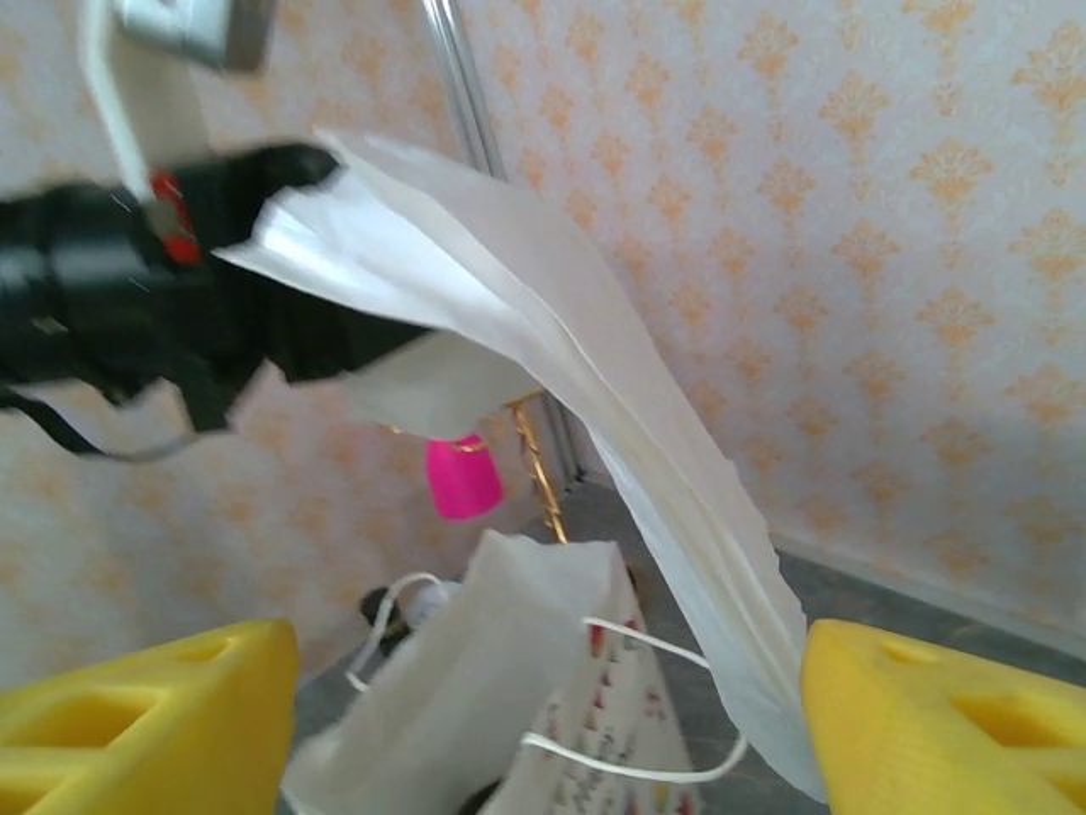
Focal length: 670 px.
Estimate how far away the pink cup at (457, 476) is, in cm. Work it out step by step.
Physical span ~ 7.6 cm
Edges: (429, 484), (495, 468)
Span in the image = sqrt((495 - 429)**2 + (484 - 468)**2) = 68 px
Depth = focal length * physical span / span in the image = 670 * 7.6 / 68 = 74.9 cm
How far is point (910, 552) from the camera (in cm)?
69.7
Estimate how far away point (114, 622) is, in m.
0.716
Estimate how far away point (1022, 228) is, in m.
0.491
